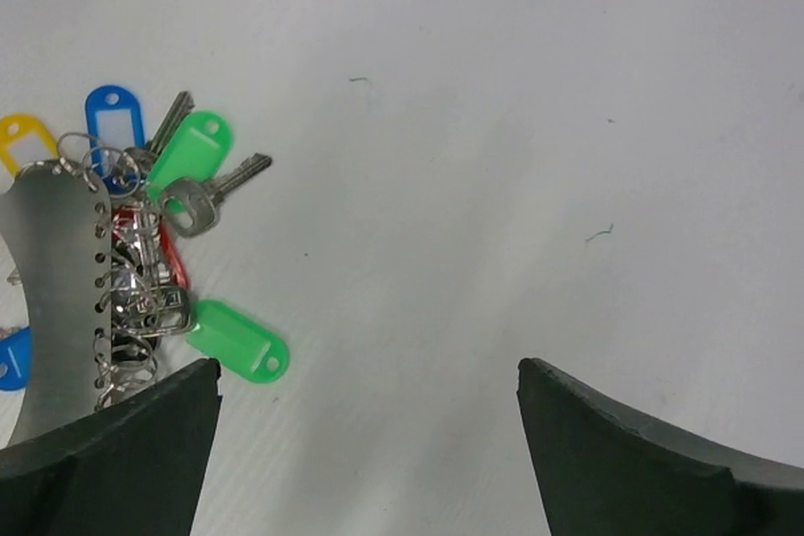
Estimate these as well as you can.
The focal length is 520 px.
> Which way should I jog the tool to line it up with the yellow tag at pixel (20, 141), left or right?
left
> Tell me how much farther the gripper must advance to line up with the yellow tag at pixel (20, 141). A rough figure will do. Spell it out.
eleven centimetres
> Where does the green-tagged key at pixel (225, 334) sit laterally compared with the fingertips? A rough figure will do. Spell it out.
six centimetres to the left
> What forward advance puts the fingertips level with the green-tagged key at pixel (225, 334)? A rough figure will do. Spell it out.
five centimetres
